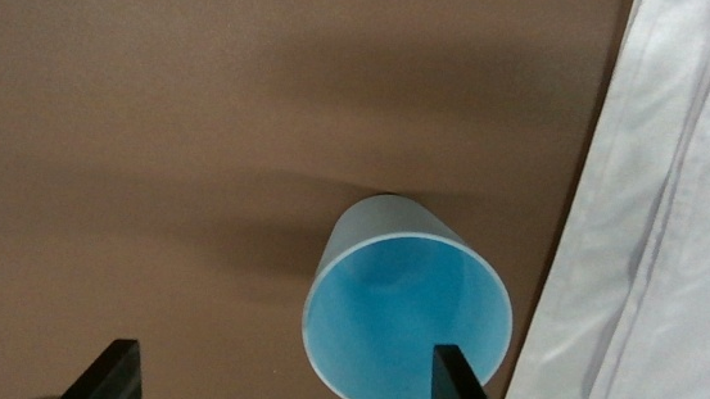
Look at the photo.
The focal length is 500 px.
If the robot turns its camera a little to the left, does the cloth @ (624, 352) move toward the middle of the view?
No.

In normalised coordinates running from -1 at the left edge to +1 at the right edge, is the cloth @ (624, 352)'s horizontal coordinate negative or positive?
Positive.

